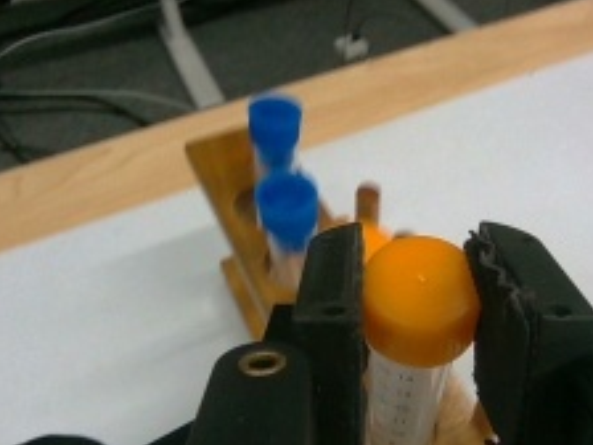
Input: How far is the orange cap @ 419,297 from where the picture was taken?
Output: Its depth is about 9.1 centimeters.
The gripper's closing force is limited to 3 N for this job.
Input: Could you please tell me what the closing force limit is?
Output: 3 N
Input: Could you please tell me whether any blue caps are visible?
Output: Yes, there are blue caps in view.
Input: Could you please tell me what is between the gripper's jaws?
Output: A clear tube with an orange cap
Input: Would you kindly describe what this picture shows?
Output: A black gripper is around a capped clear tube above a white surface, with a wooden rack and other capped tubes nearby.
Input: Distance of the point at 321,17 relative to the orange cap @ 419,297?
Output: They're about 176.6 centimeters apart.
